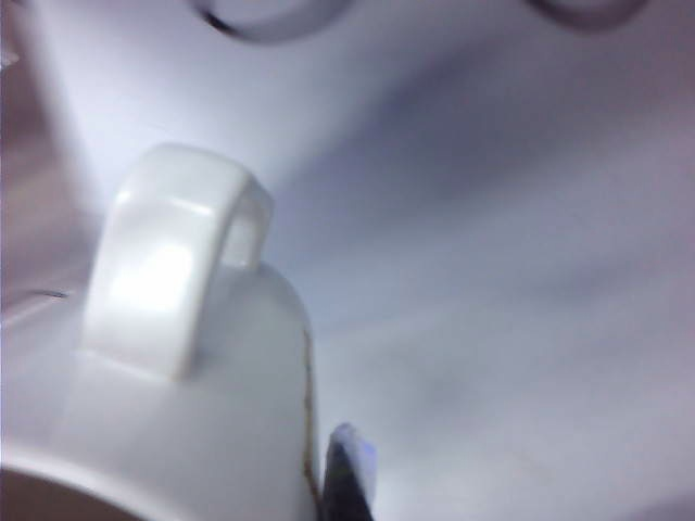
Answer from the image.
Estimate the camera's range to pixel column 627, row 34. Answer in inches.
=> 9.0in.
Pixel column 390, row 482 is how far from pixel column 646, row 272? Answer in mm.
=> Straight line: 146mm.
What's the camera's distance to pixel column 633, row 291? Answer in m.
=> 0.216m.
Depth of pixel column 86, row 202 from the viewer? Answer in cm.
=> The depth is 26.2cm.
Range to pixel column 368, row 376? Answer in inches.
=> Its depth is about 9.0in.
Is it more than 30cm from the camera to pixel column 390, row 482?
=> Nope
